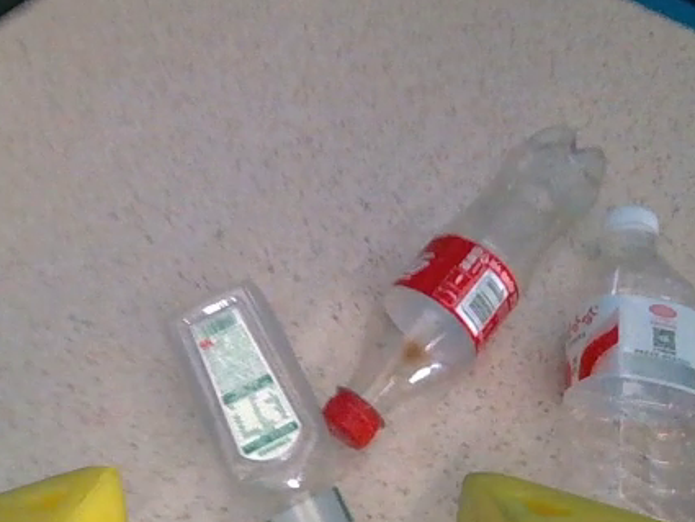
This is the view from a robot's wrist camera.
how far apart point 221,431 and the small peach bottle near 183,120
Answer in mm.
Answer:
I can't spot any small peach bottle.
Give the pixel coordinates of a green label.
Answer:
249,403
